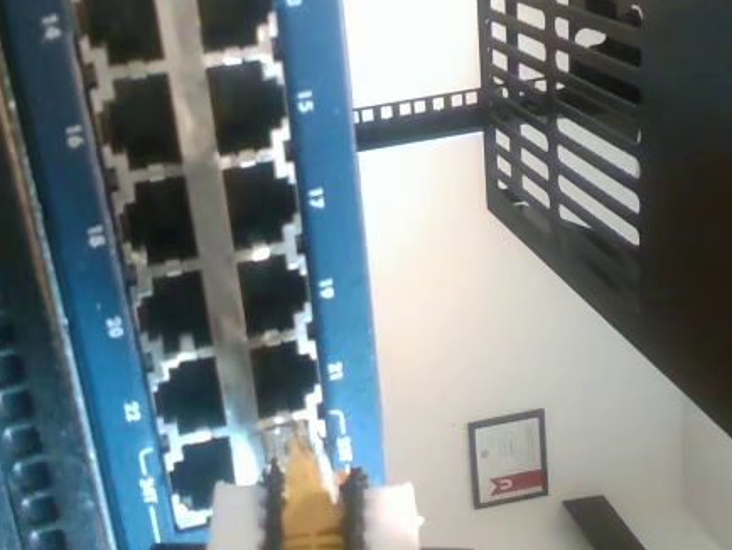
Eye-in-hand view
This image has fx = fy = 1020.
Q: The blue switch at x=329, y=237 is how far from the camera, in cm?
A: About 14.7 centimeters.
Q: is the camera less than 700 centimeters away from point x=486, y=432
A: Yes.
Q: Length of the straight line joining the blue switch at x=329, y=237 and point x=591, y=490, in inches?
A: About 171.2 inches.
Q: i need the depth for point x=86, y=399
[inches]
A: About 5.8 inches.
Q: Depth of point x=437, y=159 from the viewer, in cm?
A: About 328.2 centimeters.
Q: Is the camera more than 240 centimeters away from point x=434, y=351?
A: Yes.
